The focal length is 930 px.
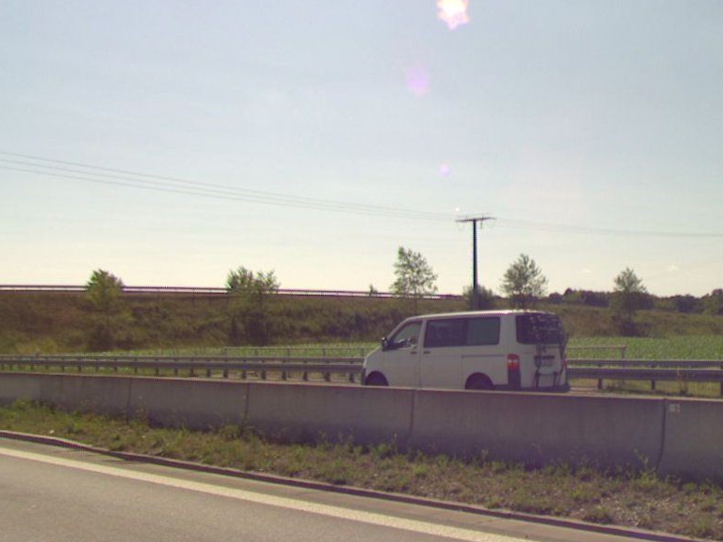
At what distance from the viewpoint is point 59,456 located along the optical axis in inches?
526

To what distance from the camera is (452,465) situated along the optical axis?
32.4 ft

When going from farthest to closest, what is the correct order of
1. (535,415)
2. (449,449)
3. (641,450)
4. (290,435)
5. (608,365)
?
(608,365), (290,435), (449,449), (535,415), (641,450)

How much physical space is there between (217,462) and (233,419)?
1.91 metres

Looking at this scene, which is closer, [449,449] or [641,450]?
[641,450]

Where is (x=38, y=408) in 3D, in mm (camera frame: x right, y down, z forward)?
(-5878, 2494, 18072)

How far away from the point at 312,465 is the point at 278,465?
478mm

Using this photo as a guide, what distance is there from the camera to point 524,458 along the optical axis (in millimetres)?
9562

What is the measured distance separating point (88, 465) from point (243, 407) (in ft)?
7.76

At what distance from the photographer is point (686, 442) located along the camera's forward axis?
8.32 meters

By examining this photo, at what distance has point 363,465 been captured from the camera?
10732mm

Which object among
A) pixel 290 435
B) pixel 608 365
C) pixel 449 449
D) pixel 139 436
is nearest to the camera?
pixel 449 449

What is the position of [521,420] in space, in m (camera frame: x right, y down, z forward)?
(1.74, 1.55, 9.83)

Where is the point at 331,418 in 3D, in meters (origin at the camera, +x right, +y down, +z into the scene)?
(-0.36, 1.87, 12.26)

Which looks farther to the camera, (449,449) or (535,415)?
(449,449)

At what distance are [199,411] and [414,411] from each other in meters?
4.75

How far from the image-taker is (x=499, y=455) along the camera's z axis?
9831 mm

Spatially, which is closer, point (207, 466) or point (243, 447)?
point (207, 466)

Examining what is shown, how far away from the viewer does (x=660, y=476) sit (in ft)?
27.0

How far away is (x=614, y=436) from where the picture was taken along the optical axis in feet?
29.2

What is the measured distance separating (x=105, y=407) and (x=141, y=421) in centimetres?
169

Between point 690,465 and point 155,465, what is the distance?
7323 millimetres

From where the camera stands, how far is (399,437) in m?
11.2
